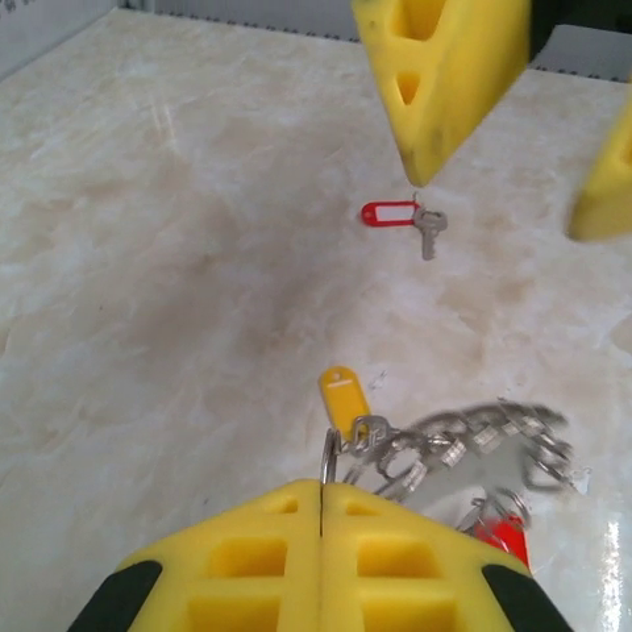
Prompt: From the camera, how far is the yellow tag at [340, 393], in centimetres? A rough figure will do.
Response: Somewhere near 30 centimetres.

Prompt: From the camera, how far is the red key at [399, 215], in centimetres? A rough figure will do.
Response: Somewhere near 39 centimetres.

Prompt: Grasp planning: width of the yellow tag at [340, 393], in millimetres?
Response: I'd say 23 millimetres.

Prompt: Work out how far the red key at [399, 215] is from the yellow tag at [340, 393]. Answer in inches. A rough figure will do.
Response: It's about 6 inches.

